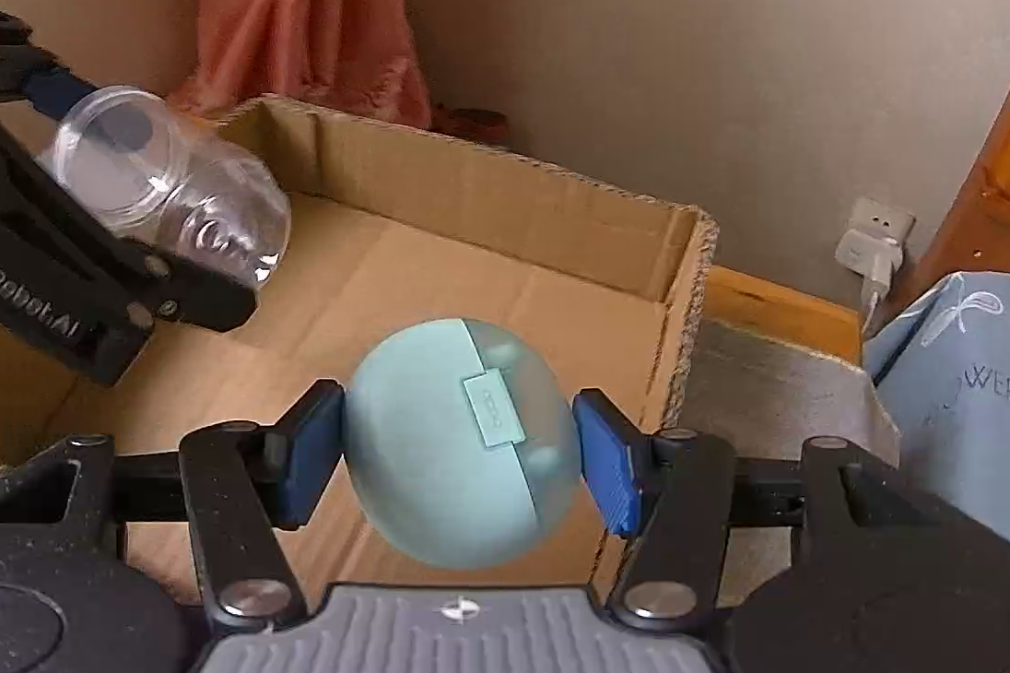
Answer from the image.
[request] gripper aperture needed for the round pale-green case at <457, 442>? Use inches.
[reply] Around 1.8 inches, I'd say.
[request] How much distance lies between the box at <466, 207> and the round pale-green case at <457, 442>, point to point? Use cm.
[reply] Approximately 24.9 centimeters.
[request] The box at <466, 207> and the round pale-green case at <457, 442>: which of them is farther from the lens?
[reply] Looks like the box.
